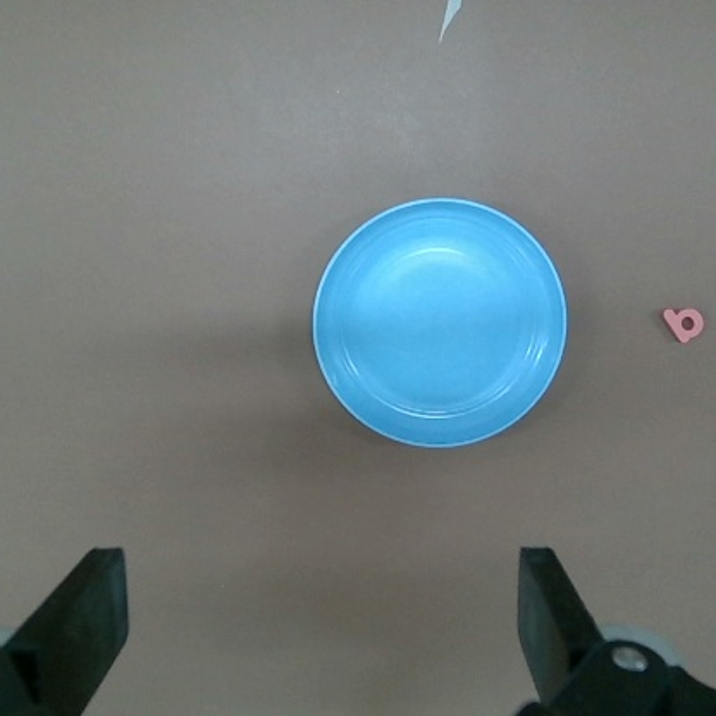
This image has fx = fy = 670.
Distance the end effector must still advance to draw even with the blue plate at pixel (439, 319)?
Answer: 37.9 cm or so.
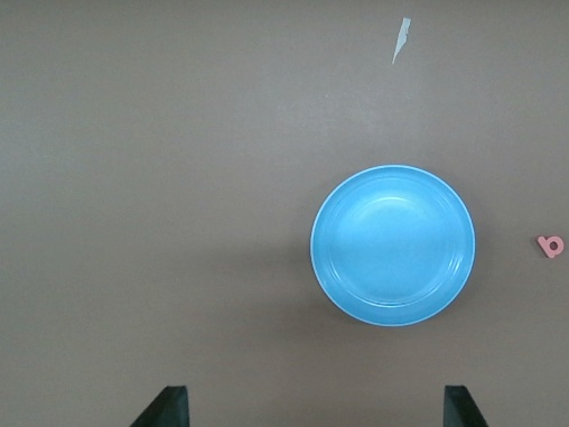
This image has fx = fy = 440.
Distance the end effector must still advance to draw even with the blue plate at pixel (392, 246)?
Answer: 38.1 cm or so.
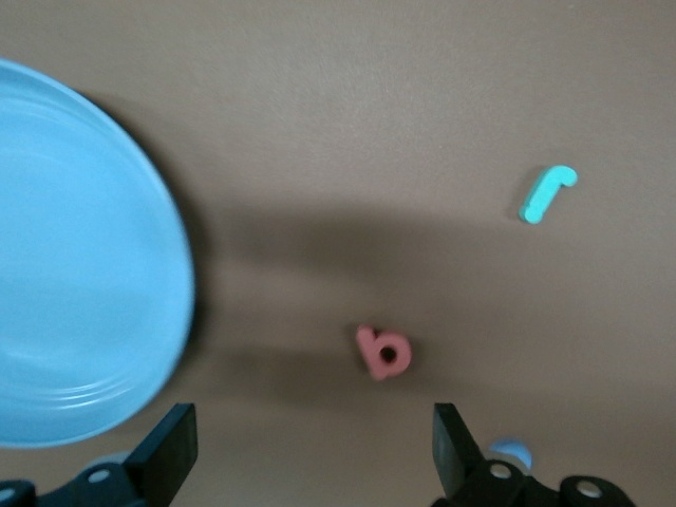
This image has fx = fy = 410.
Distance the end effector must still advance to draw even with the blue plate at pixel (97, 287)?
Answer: 6.2 cm or so.
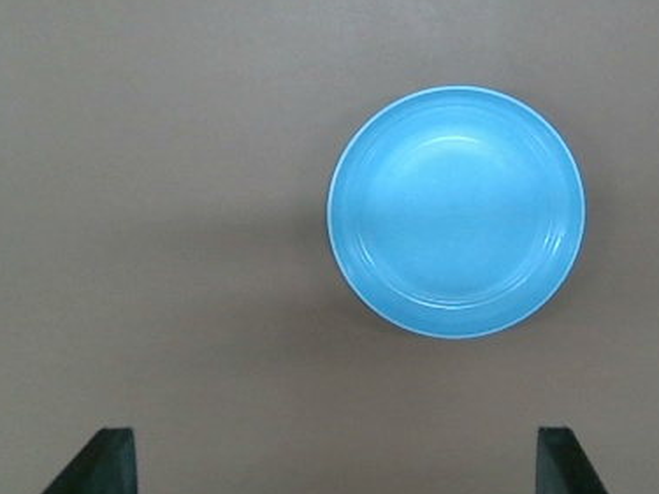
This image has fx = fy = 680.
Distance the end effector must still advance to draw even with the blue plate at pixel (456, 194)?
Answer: 38.2 cm or so.
